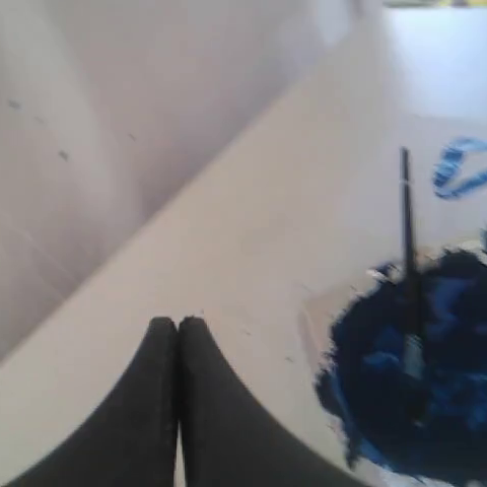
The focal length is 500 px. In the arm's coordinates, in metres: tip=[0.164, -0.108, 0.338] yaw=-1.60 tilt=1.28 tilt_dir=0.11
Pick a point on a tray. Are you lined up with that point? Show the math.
Tray: pixel (308, 325)
Spot straight below the gripper: below the image
Offset right in the image ≈ -0.003 m
Offset up in the image ≈ 0.269 m
Image right, in the arm's axes = (cos(yaw), sin(yaw)) = (cos(-1.60), sin(-1.60)) = (-0.029, -1.000)
Image up, in the arm's axes = (-sin(yaw), cos(yaw)) = (1.000, -0.029)
Move = offset right · image right + offset up · image up = -0.003 · (-0.029, -1.000) + 0.269 · (1.000, -0.029) = (0.269, -0.005) m
Target = tip + move = (0.164, -0.108) + (0.269, -0.005) = (0.433, -0.113) m
Distance to move = √(0.269² + (-0.005)²) = 0.269 m
Lined up (within 0.02 m)? 0.269 ≥ 0.02, so no
